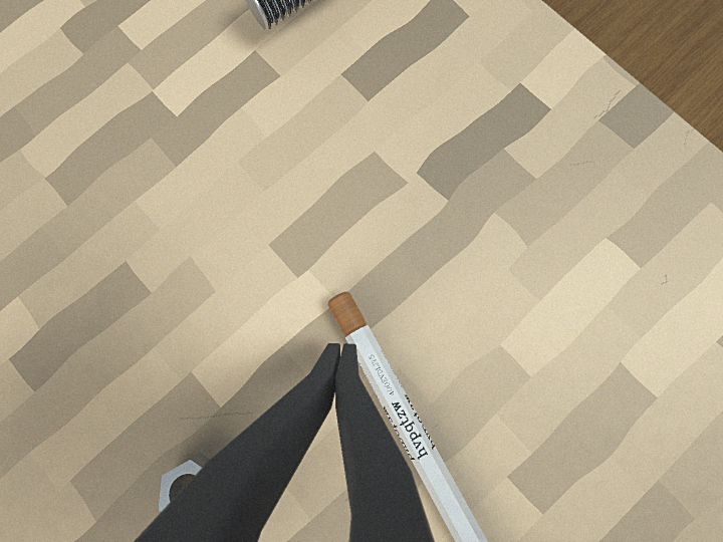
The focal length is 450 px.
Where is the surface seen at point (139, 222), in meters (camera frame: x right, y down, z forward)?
(-0.091, -0.020, 0.186)

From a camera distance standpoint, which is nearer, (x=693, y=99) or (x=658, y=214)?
(x=658, y=214)

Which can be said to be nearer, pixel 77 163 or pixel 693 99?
pixel 77 163

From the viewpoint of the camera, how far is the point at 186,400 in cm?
17.2

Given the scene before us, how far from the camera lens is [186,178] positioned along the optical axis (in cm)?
18.9

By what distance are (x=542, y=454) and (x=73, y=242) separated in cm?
20.0

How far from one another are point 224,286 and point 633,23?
4.699 ft

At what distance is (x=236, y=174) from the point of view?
0.188 metres

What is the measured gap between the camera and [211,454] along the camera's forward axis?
0.168 meters

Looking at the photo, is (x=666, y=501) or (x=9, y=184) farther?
(x=9, y=184)

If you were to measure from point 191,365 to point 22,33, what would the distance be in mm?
172

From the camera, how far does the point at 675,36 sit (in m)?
1.181

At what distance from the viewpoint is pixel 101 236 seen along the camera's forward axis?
7.32 inches

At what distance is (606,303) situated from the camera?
0.172 meters

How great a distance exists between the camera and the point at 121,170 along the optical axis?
0.191 meters

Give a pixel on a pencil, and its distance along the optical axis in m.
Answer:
[406,422], 0.158 m

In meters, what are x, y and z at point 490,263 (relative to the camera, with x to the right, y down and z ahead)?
(0.050, -0.003, 0.176)

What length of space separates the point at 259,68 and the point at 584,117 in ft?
0.454
